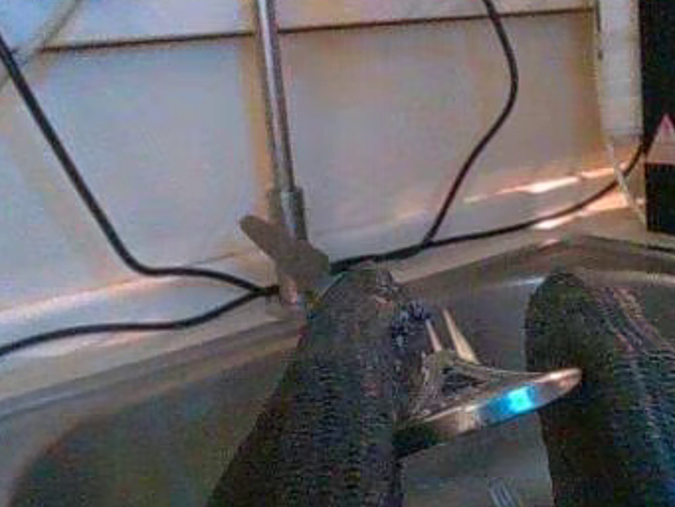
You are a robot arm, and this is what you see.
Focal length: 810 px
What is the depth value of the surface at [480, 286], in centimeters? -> 61.9 cm
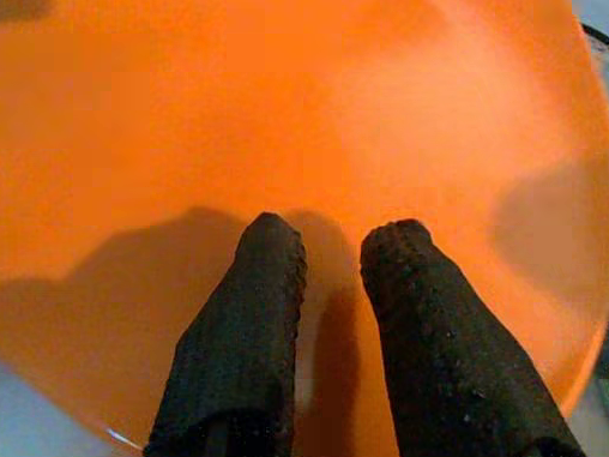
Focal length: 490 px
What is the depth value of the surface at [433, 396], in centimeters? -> 6.5 cm
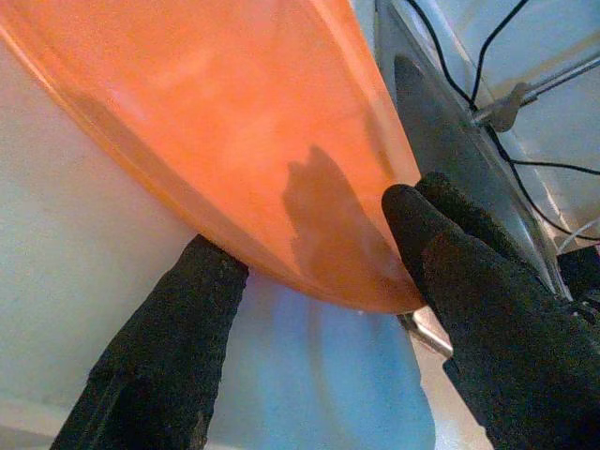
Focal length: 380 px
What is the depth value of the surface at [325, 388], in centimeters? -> 12.3 cm
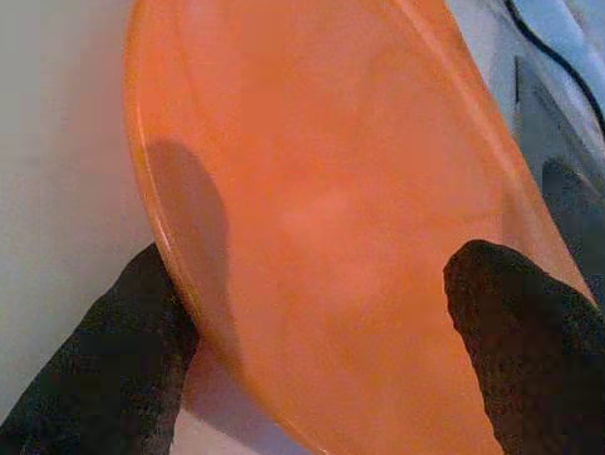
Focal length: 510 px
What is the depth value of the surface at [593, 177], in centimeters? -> 43.9 cm
